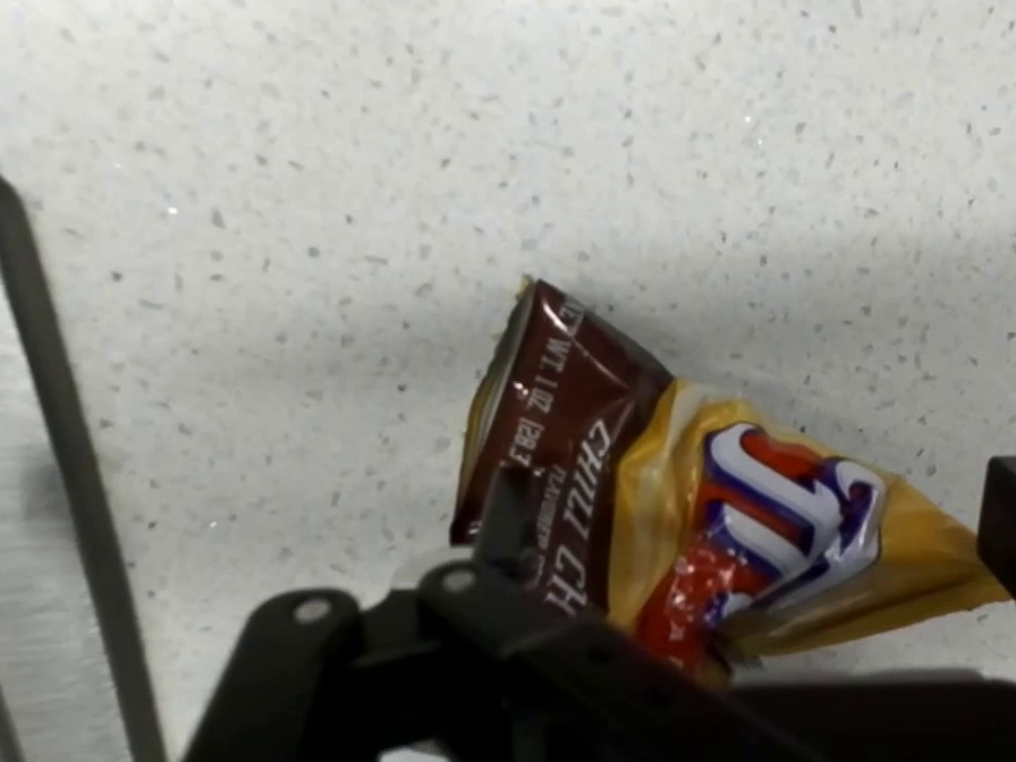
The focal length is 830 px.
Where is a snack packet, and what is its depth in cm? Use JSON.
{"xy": [748, 548], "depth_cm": 15.8}
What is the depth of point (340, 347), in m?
0.187
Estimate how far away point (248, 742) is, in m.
0.084
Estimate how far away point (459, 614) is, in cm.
10.5
